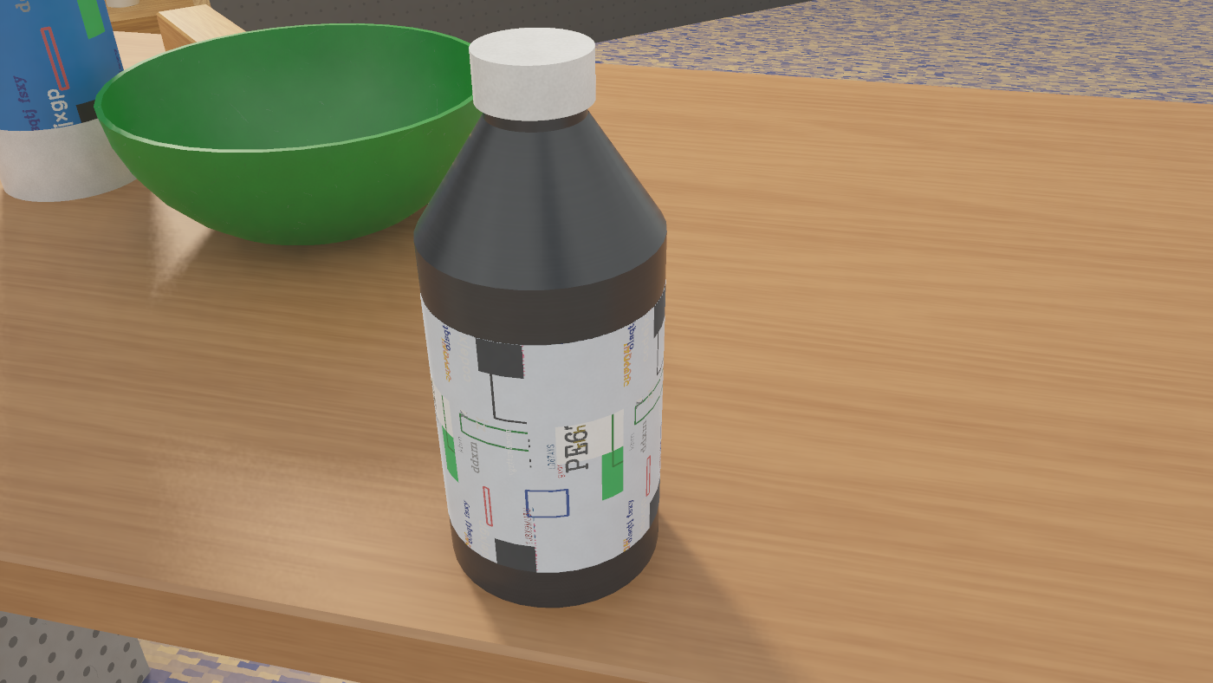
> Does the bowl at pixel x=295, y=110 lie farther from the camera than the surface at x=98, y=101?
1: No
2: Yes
2
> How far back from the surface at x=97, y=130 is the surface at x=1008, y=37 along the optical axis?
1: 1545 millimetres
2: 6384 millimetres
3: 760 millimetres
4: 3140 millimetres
4
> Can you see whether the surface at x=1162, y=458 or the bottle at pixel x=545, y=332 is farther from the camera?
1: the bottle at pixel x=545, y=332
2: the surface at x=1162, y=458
2
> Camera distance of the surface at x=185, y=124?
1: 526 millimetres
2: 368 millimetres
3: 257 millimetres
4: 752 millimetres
1
